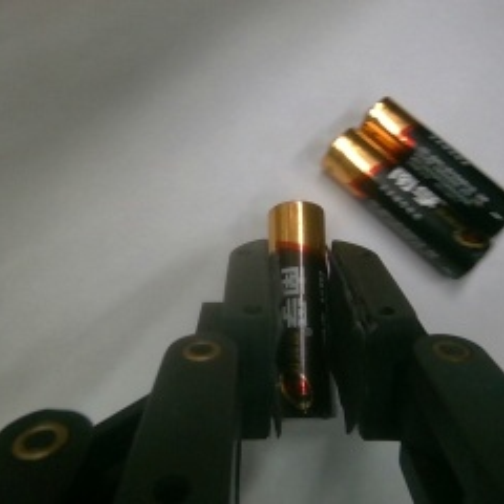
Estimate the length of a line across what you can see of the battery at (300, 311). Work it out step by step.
Physical span ≈ 4.3 cm
Edge pixels: (296, 202), (304, 416)
Apparent span = √((304 - 296)² + (416 - 202)²) = 214 px
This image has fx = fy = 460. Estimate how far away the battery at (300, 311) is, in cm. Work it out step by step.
Distance from the camera = focal length · physical span / apparent span = 460 · 4.3 / 214 = 9.2 cm
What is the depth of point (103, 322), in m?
0.109
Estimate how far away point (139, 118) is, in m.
0.132
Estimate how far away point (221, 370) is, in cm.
6.6
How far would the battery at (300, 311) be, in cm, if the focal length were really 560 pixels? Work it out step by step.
Distance from the camera = focal length · physical span / apparent span = 560 · 4.3 / 214 = 11.3 cm
